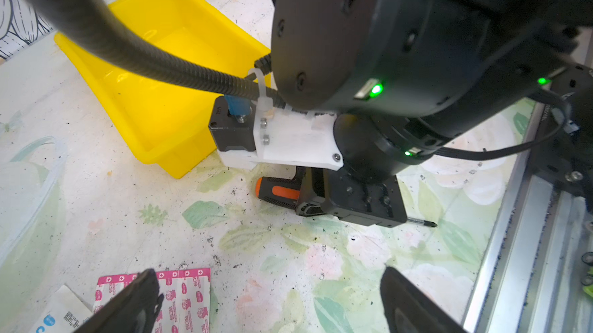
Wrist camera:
Advance the TCP 20 centimetres along its approach direction: would it remain short of the packet @ (183, 308)? Return a boolean.
=> False
Determine the left-right offset of the packet @ (183, 308) from the fingertips. Tell me briefly.
=> Probably 8.6 centimetres left.
Does the hand have to go higher or lower in its camera image to point at the packet @ (183, 308)? Answer in a sentence.
=> Move down in the image.
